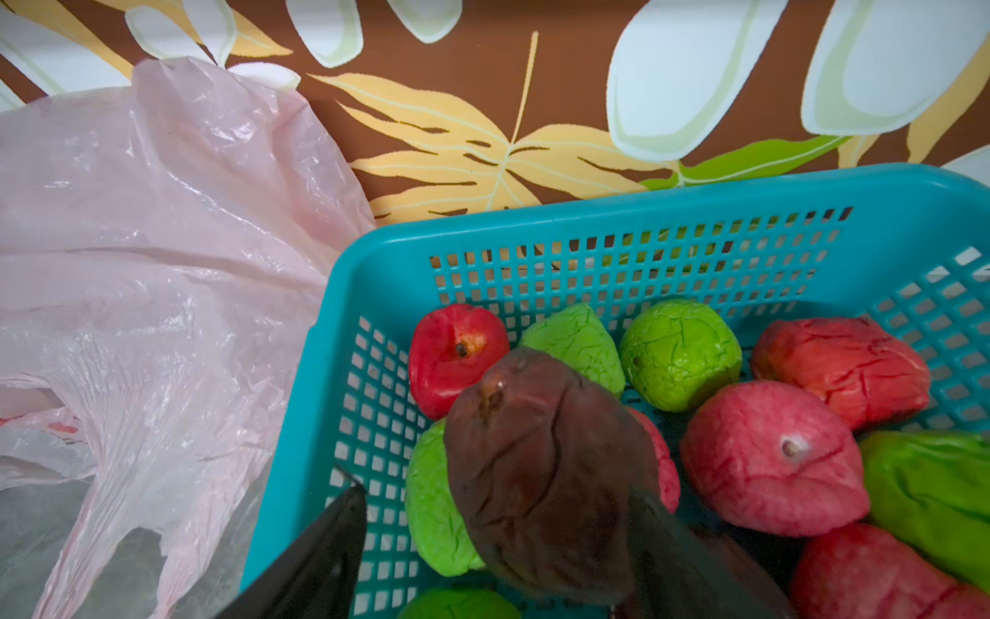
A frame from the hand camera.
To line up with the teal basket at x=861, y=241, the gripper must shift right.
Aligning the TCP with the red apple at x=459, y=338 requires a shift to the left.
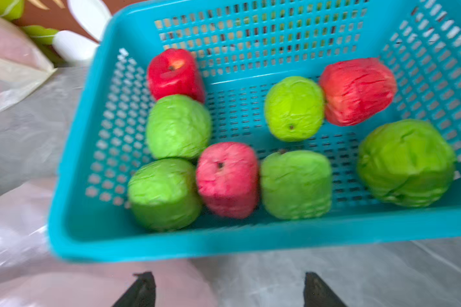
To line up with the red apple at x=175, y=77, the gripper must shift left.
